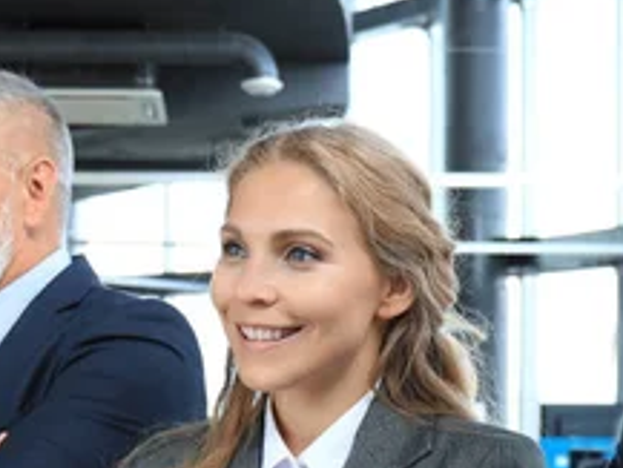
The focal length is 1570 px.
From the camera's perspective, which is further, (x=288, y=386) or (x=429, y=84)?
(x=429, y=84)

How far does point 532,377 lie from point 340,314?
8.77 meters

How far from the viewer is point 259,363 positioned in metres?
1.77

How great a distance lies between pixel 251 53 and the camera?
1040 cm

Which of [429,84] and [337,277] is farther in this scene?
[429,84]

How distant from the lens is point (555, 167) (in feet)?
32.4

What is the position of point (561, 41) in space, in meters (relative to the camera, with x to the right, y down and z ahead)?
(1.42, -1.09, 9.21)

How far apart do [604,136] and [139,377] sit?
787 centimetres

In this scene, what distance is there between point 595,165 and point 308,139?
8157 millimetres

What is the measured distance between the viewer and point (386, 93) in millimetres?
10479

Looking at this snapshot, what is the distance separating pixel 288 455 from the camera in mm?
1794

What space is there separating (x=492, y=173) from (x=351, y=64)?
2.06 meters

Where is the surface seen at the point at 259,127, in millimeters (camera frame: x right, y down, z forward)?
(-66, -133, 1998)

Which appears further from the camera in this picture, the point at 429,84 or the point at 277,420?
the point at 429,84

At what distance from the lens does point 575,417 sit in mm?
6593

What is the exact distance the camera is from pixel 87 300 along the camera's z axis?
2236 mm

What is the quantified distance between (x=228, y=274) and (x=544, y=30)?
7.53m

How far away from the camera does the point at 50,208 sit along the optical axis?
2322 mm

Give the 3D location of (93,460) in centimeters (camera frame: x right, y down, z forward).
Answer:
(-28, 30, 202)

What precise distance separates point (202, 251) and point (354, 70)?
13.4ft

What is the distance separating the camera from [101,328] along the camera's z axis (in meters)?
2.15
